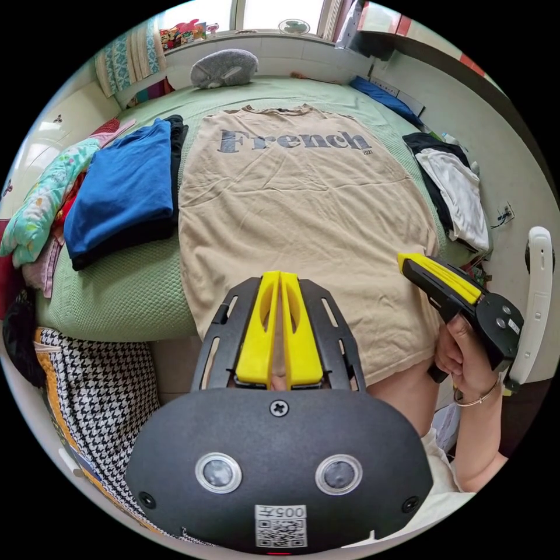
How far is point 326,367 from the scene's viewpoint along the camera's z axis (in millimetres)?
66

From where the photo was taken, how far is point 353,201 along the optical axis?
0.268 meters

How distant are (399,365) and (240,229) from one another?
29.8 cm

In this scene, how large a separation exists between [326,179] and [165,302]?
370 mm

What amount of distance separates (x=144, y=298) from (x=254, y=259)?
8.02 inches

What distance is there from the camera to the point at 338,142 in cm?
31.7

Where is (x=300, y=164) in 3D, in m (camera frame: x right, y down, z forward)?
(0.039, -0.248, 0.287)

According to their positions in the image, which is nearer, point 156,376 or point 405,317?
point 405,317

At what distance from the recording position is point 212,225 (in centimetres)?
24.7

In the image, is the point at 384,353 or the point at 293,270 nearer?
the point at 384,353

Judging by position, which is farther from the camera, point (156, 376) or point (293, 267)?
point (156, 376)

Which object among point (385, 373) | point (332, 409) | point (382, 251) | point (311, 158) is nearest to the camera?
point (332, 409)

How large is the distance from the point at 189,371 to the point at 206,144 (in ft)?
2.666

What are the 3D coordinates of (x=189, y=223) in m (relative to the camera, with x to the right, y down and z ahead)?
(-0.157, -0.103, 0.245)

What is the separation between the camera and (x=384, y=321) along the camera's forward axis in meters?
0.176

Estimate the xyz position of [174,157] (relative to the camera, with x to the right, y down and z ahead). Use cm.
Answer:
(-21.6, -25.5, 22.8)

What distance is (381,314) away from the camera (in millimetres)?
180

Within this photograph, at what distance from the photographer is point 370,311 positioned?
0.184 metres

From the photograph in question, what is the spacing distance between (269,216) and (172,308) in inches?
8.67

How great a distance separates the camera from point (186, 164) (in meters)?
0.266

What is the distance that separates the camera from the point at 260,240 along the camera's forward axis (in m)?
0.244

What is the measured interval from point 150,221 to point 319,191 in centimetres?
29.9

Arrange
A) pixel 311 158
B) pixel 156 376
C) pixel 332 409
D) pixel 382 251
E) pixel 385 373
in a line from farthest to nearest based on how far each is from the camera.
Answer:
pixel 156 376, pixel 311 158, pixel 382 251, pixel 385 373, pixel 332 409
